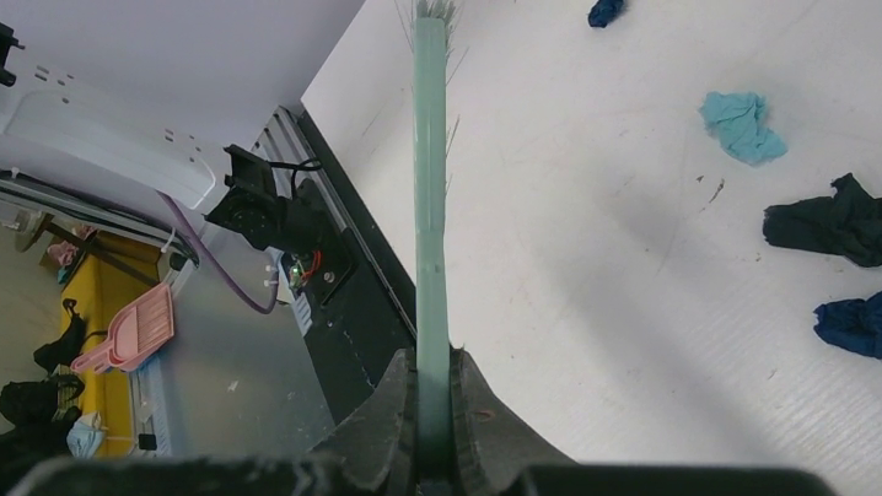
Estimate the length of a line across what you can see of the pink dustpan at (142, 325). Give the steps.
Actual span ≈ 17.7 cm
Opposite edges: (95, 370), (171, 300)
Span in pixels = √((171 - 95)² + (370 - 300)²) = 103 px
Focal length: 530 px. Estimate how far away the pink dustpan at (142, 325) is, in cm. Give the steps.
Distance from the camera = focal length · actual span / span in pixels = 530 · 17.7 / 103 = 91.1 cm
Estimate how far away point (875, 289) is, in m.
0.288
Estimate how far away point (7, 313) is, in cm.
286.0
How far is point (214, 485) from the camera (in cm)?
3.4
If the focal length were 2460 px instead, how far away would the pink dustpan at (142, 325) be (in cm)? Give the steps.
Distance from the camera = focal length · actual span / span in pixels = 2460 · 17.7 / 103 = 422.7 cm
